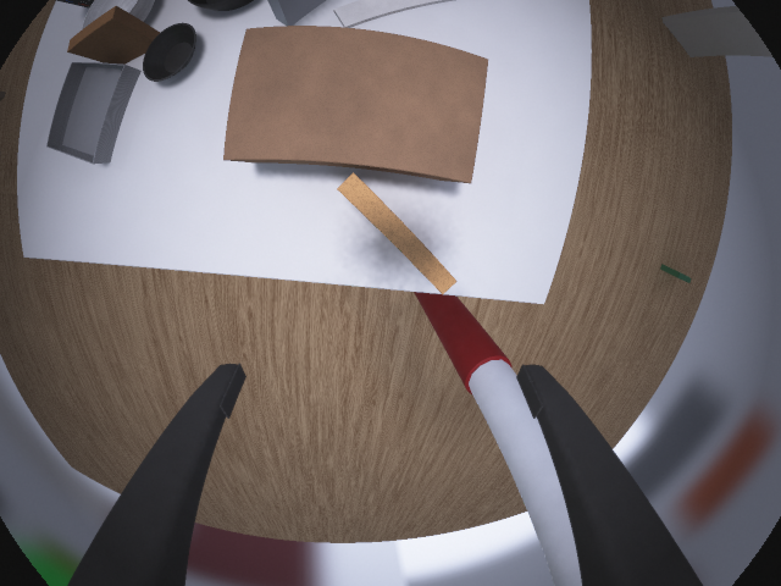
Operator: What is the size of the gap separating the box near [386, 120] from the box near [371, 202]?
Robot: Approx. 0.7 cm.
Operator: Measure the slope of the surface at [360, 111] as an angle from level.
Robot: Approx. 0°.
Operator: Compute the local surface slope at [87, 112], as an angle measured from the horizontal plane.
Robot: Approx. 0°.
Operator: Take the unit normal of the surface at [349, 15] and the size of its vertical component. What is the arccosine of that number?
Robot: Approx. 0°.
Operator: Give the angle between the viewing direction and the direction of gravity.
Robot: Approx. 25°.
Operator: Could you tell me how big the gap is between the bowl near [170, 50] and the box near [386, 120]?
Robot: Approx. 9.7 cm.
